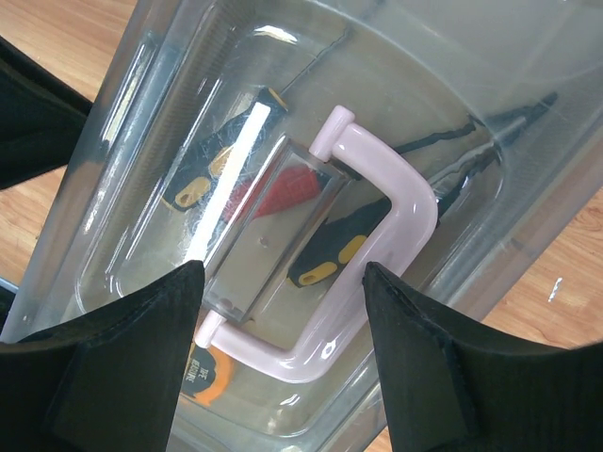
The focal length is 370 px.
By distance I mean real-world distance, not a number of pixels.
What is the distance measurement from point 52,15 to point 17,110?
0.275 m

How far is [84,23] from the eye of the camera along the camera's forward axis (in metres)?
0.356

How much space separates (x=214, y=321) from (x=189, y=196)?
0.061 m

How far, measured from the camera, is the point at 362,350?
177 mm

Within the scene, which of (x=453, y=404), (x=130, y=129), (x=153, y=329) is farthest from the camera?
(x=130, y=129)

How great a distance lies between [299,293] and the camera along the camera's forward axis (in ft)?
0.572

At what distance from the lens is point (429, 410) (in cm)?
7.8

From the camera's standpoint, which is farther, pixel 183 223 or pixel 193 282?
pixel 183 223

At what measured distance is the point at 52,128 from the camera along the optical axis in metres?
0.187

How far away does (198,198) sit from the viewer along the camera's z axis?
178 mm

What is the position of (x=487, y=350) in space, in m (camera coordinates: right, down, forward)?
(0.030, 0.020, 0.058)

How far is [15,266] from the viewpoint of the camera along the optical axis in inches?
17.16

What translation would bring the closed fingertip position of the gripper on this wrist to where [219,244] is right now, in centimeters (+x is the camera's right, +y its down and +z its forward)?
(-3.2, -1.0, 2.7)

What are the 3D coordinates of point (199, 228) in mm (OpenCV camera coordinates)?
(-48, 2, 178)

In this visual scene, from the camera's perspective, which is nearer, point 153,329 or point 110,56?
point 153,329

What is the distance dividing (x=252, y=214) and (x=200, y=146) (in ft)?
0.139

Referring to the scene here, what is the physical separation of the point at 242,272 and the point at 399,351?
3.67 inches

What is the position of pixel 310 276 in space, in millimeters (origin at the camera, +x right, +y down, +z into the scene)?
(5, 25, 172)

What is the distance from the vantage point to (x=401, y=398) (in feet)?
0.320

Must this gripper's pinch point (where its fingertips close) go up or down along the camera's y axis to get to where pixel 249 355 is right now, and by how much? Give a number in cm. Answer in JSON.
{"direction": "down", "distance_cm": 4.1}

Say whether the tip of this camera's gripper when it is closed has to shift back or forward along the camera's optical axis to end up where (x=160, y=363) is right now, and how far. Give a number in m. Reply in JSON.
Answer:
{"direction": "back", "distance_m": 0.046}

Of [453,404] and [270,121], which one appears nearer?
[453,404]

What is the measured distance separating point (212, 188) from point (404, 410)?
125 millimetres

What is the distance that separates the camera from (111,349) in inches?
2.99

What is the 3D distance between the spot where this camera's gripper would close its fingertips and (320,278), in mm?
29

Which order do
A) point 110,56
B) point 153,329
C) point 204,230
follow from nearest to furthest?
point 153,329
point 204,230
point 110,56
